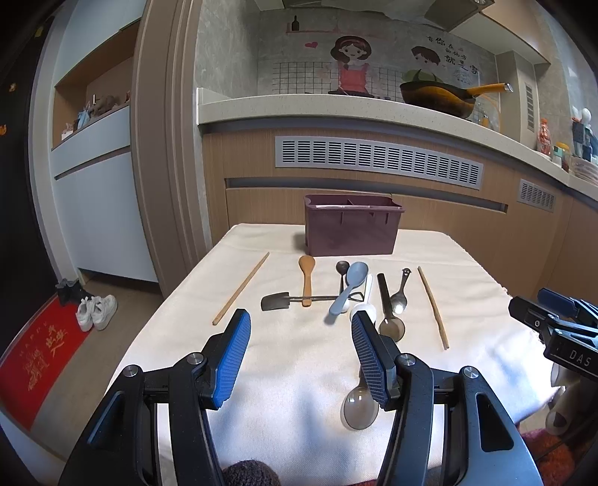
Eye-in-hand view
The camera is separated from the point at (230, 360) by 8.4 centimeters.
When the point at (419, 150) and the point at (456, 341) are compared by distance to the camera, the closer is the point at (456, 341).
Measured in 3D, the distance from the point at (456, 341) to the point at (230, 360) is 28.6 centimeters.
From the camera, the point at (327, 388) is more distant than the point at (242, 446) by 5.9 centimeters.
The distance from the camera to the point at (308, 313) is 29.8 centimeters.
